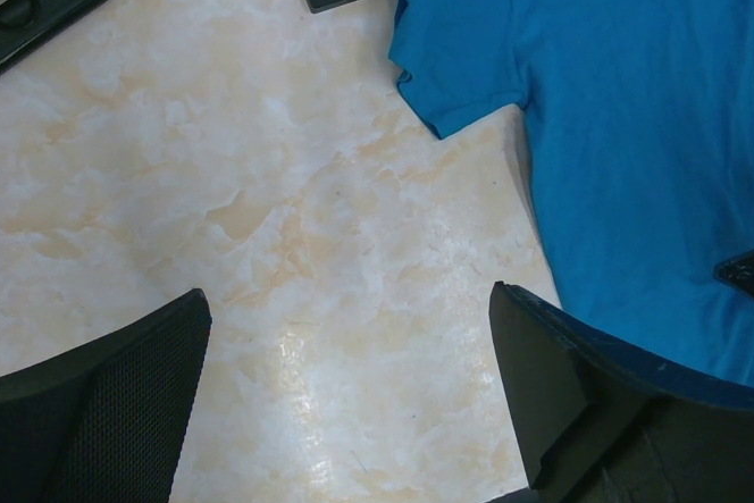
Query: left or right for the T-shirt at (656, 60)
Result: right
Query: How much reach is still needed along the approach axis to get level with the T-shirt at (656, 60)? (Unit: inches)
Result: 11.0
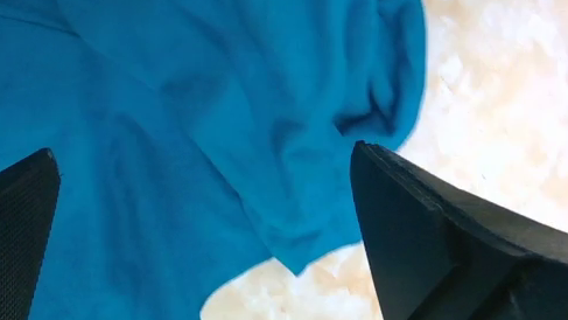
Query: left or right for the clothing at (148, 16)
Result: left
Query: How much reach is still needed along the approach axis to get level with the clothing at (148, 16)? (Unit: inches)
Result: 2.4
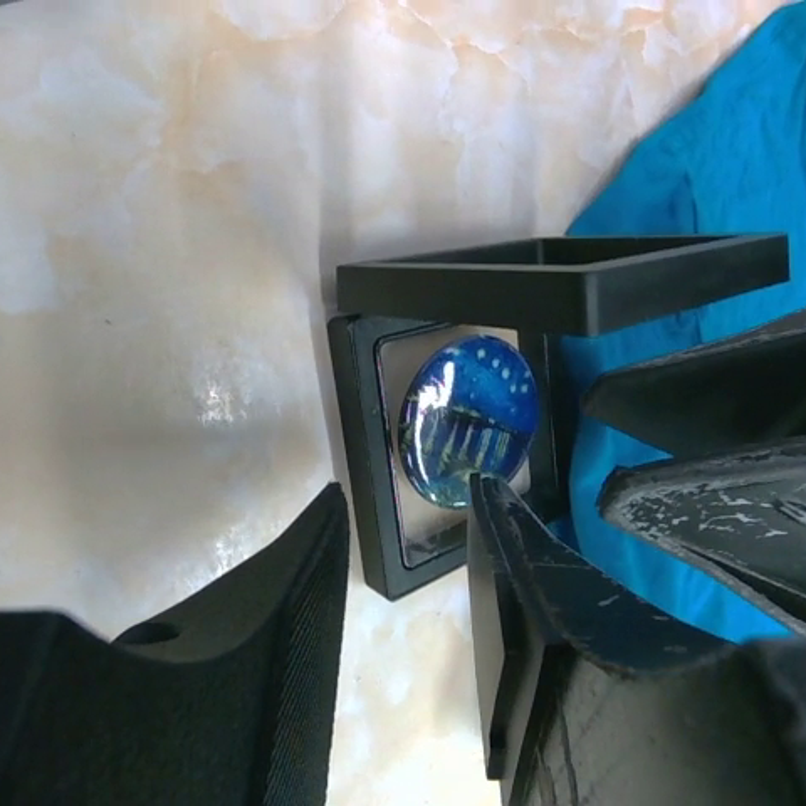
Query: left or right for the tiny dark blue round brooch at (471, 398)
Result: right
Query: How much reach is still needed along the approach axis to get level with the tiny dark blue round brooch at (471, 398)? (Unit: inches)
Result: 1.3
